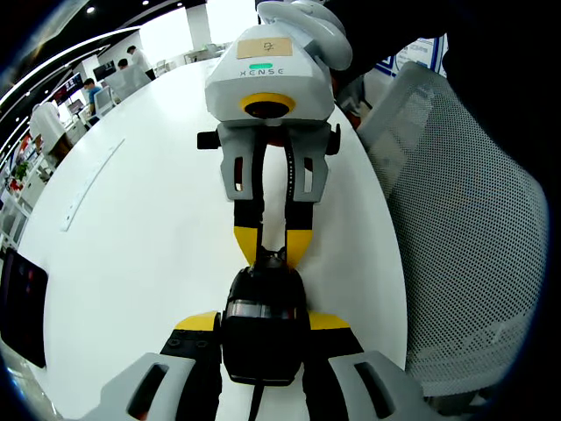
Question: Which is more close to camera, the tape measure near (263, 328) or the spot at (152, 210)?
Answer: tape measure near (263, 328)

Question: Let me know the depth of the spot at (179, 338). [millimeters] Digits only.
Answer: 66

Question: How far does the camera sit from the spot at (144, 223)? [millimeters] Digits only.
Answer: 215

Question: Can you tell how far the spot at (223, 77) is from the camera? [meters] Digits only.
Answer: 0.064

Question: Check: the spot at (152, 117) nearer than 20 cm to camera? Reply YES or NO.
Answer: NO

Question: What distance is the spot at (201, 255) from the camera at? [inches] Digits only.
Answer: 7.5

